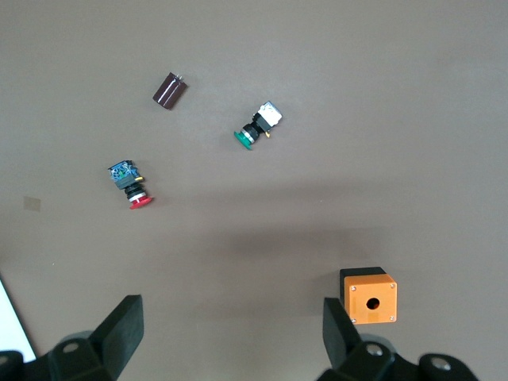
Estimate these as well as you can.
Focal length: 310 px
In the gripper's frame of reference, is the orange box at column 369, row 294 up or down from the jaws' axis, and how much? down: 14.6 cm
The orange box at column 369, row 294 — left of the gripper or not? no
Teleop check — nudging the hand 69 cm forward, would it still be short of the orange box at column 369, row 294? no
